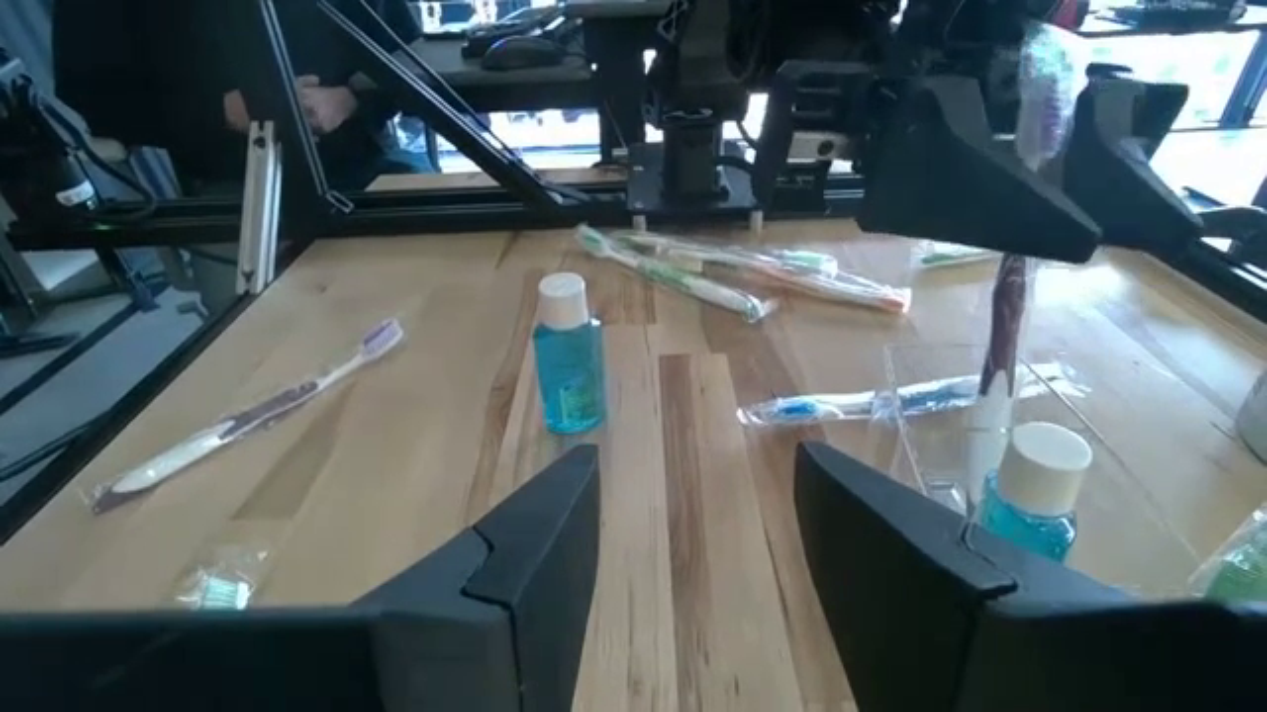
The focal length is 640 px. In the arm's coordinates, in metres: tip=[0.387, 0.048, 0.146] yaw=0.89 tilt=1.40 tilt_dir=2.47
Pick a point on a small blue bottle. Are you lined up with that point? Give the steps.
Small blue bottle: at (1030, 493)
Going straight down, the gripper lands: below the picture
Error right in the picture ≈ 0.101 m
Error up in the picture ≈ 0.059 m
Picture right, in the arm's axes = (cos(yaw), sin(yaw)) = (cos(0.89), sin(0.89)) = (0.629, 0.777)
Picture up, in the arm's axes = (-sin(yaw), cos(yaw)) = (-0.777, 0.629)
Move = error right × picture right + error up × picture up = 0.101 × (0.629, 0.777) + 0.059 × (-0.777, 0.629) = (0.018, 0.116) m
Target = tip + move = (0.387, 0.048) + (0.018, 0.116) = (0.405, 0.164) m
Length of the move = √(0.018² + 0.116²) = 0.117 m
Lined up (within 0.02 m)? 0.117 ≥ 0.02, so no
